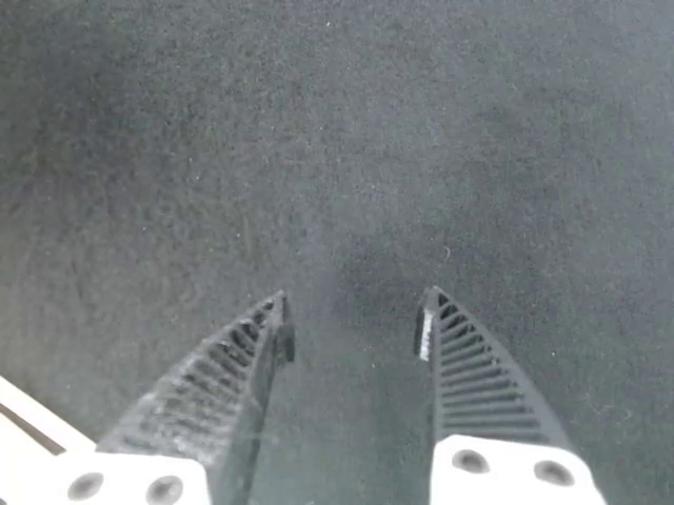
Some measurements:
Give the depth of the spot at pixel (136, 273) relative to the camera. 0.173 metres
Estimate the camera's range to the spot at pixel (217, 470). 0.076 metres
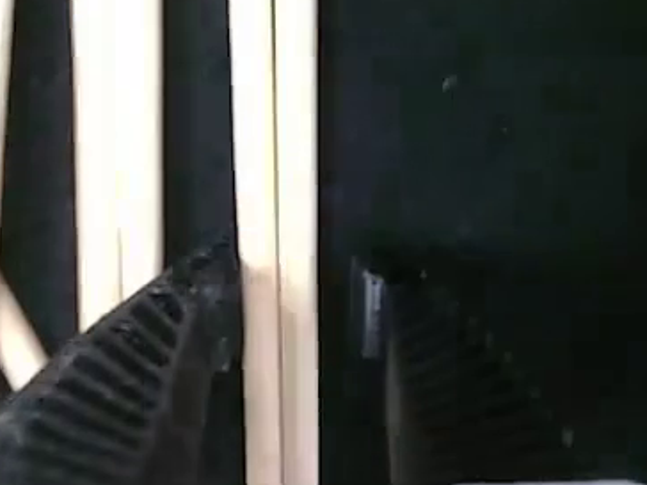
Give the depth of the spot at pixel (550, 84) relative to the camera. 0.122 metres
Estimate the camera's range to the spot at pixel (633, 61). 0.122 metres
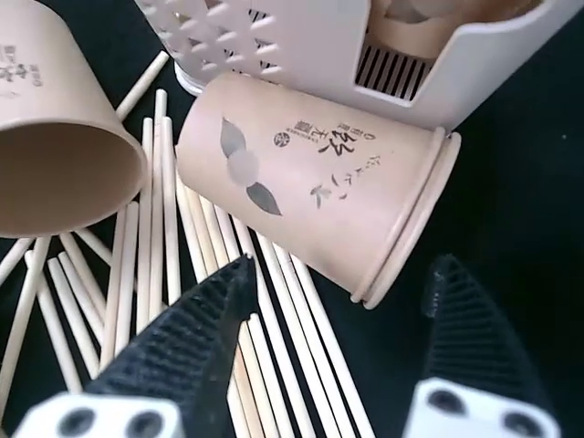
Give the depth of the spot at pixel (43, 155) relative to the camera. 0.210 metres
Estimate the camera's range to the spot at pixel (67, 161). 0.210 metres
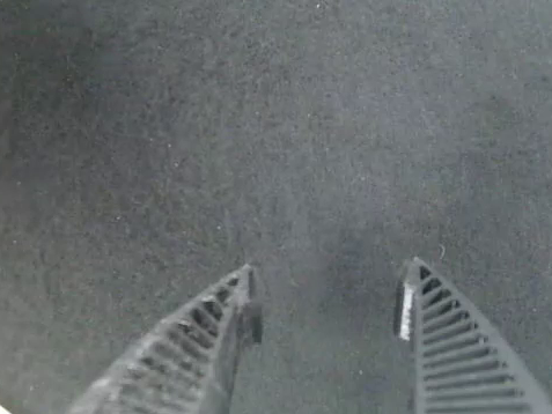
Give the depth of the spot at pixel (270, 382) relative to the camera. 0.175 metres
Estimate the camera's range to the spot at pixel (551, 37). 0.211 metres
